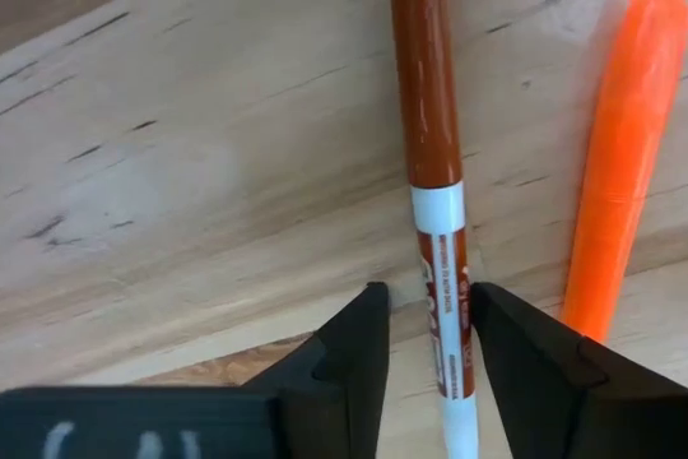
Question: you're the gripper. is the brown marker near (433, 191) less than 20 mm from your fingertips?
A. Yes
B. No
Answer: B

